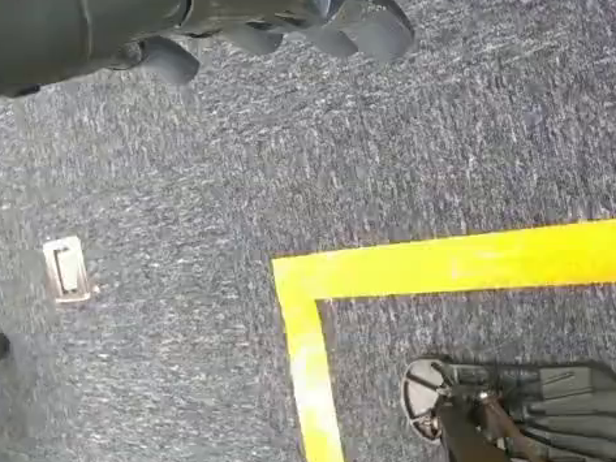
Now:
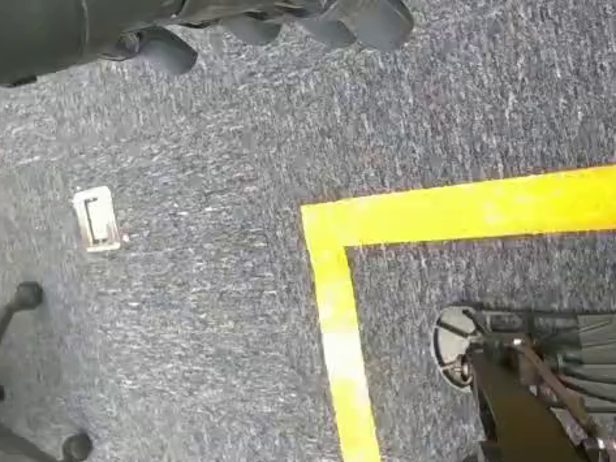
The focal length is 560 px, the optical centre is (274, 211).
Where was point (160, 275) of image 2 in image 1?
[131, 326]
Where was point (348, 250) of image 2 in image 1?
[319, 303]
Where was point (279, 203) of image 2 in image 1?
[250, 256]
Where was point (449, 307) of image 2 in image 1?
[419, 360]
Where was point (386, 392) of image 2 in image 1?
[358, 444]
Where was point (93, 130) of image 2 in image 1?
[63, 181]
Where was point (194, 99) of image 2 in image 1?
[166, 153]
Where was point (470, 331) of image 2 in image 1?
[439, 383]
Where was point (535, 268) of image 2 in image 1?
[499, 322]
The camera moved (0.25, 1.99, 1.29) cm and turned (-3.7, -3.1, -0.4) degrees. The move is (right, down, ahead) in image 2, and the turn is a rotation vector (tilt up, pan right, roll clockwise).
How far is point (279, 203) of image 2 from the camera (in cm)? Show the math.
Same point in image 1: (250, 256)
Lens distortion: small
Without the rotation = (250, 256) rotated by (3.7, 3.1, 0.4) degrees = (280, 220)
Parallax in y = 220 − 203 = 17 px
Pixels from centre = 220 − 211 = 9 px
Depth = (focal length × move down − pixels from centre × move ahead) ÷ parallax = (560 × 1.99 − 9 × 1.29) ÷ 17 = (1114.4 − 11.61) ÷ 17 = 1102.79 ÷ 17 = 64.9 cm
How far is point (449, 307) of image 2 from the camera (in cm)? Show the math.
Same point in image 1: (419, 360)
Lens distortion: small
Without the rotation = (419, 360) rotated by (3.7, 3.1, 0.4) degrees = (448, 325)
Parallax in y = 325 − 307 = 18 px
Pixels from centre = 325 − 211 = 114 px
Depth = (focal length × move down − pixels from centre × move ahead) ÷ parallax = (560 × 1.99 − 114 × 1.29) ÷ 18 = (1114.4 − 147.06) ÷ 18 = 967.34 ÷ 18 = 53.7 cm
